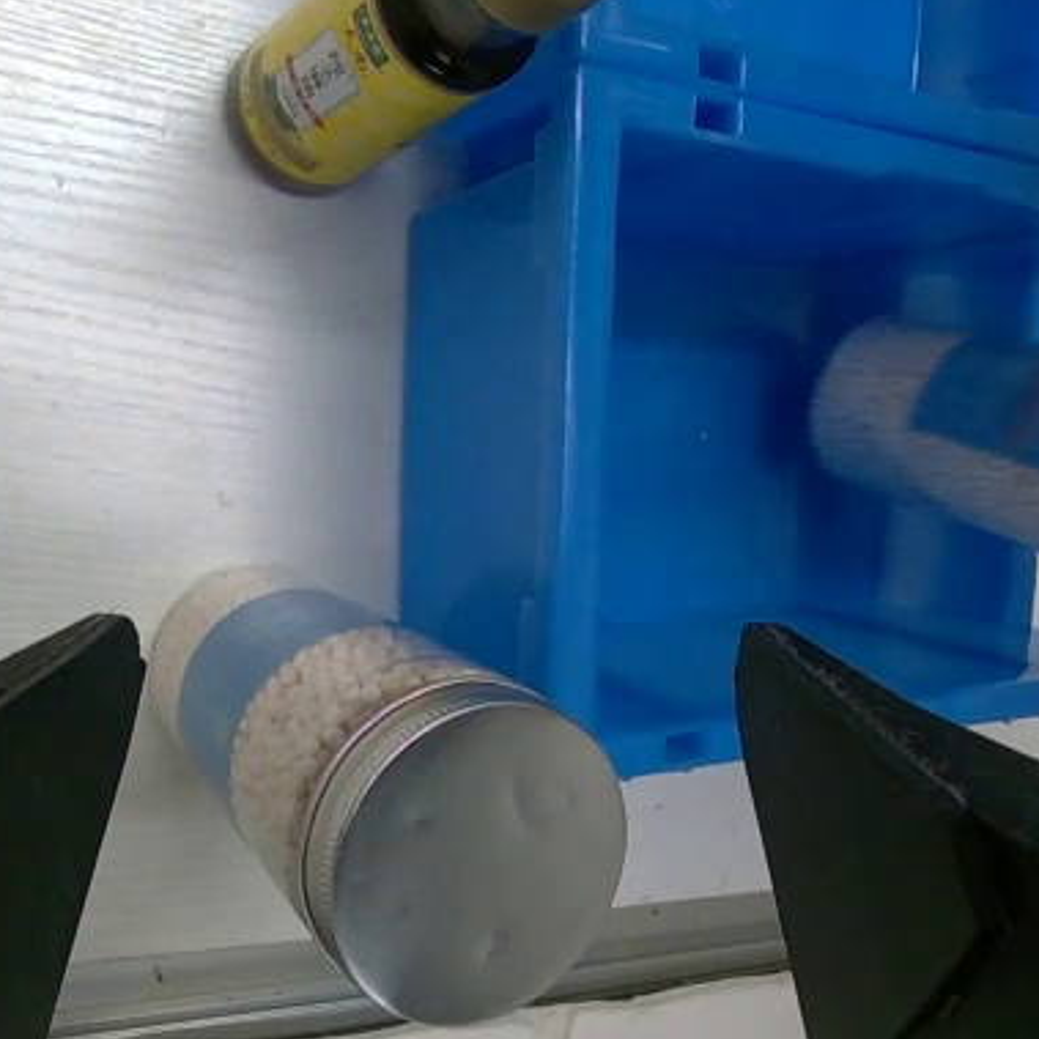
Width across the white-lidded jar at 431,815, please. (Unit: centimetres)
5.1 cm.
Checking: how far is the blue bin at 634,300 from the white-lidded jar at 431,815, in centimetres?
22.8 cm.
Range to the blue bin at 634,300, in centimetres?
35.6 cm.
